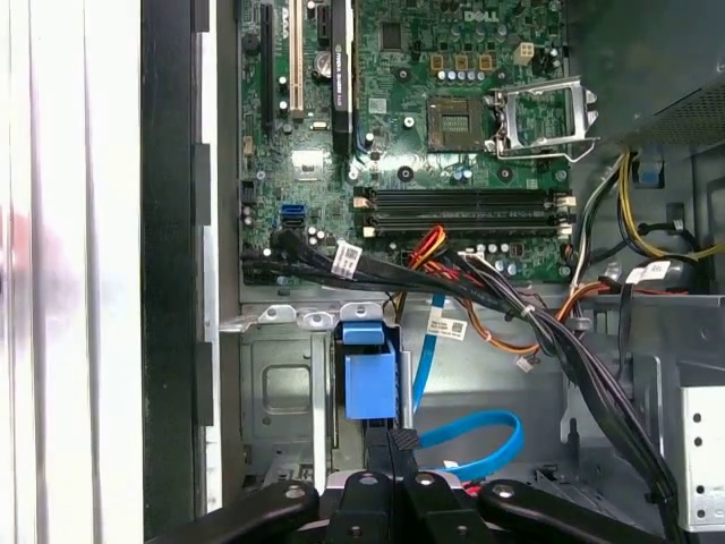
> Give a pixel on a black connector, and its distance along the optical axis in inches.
(292, 243), 11 in
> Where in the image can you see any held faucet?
No held faucet visible
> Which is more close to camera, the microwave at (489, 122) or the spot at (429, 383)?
Not in frame
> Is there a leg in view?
No
